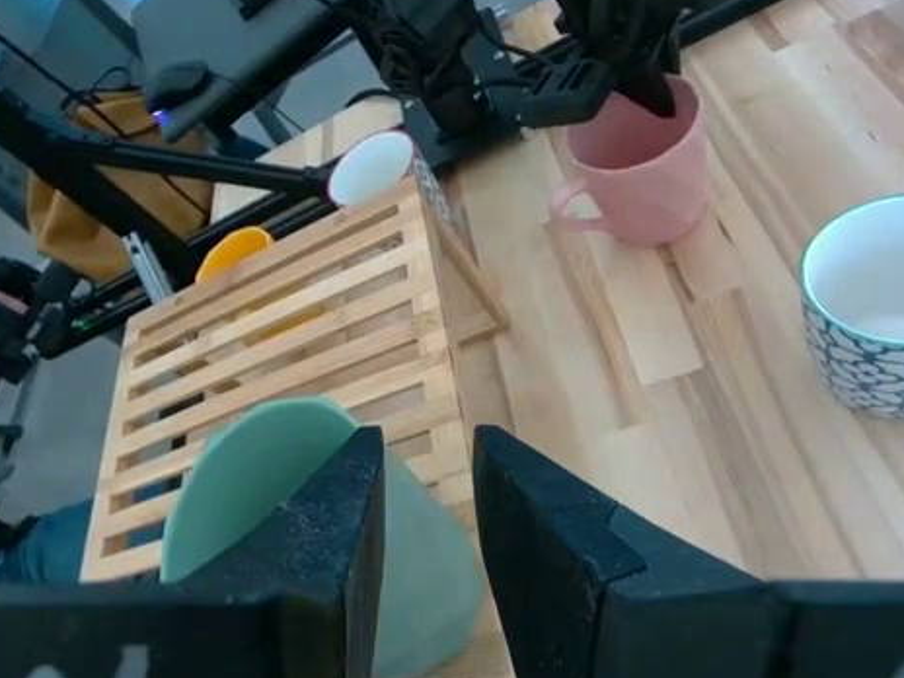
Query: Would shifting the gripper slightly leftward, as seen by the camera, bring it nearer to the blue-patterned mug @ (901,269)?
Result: no
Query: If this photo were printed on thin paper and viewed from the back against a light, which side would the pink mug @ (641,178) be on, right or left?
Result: left
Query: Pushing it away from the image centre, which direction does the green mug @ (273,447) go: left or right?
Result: left
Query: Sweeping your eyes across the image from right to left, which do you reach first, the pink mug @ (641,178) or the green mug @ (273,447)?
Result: the pink mug
